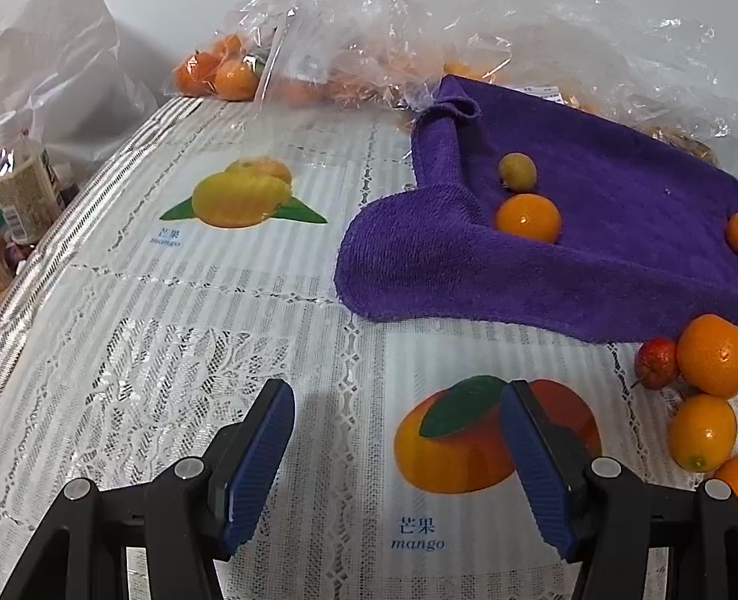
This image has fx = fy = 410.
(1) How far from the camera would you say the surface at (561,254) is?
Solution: About 0.152 metres.
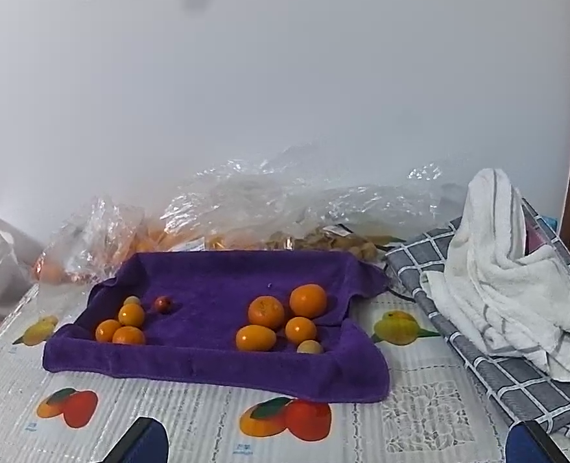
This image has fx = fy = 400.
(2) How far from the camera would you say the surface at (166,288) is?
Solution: About 0.550 metres.
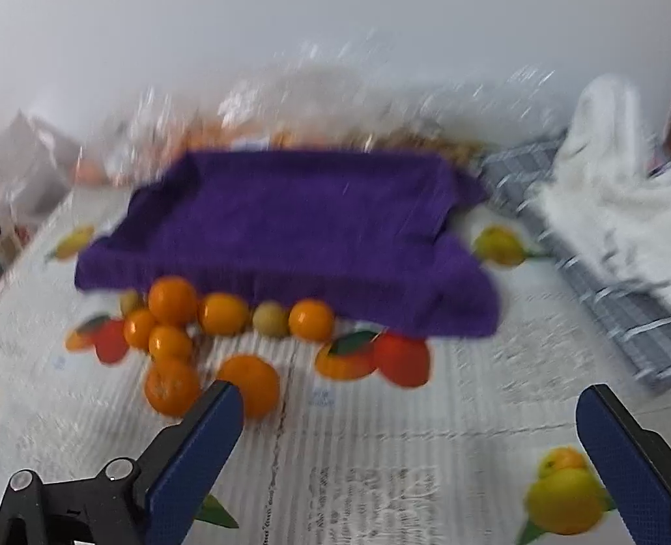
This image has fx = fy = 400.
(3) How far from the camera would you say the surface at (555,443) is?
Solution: About 0.213 metres.
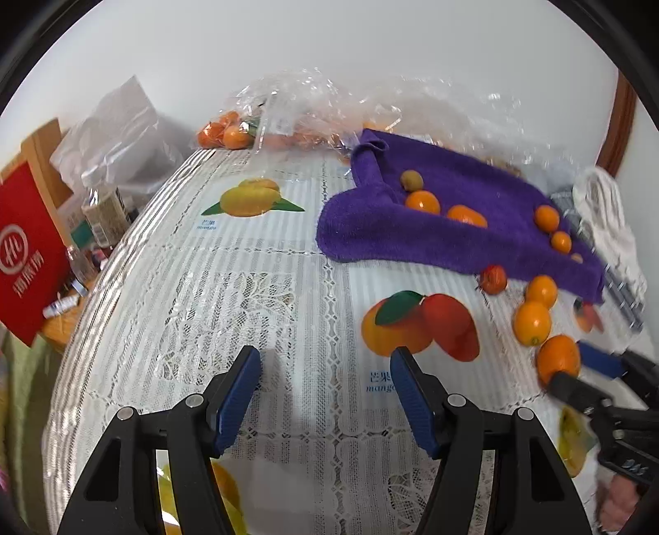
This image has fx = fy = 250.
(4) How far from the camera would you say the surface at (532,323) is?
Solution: About 0.131 metres.
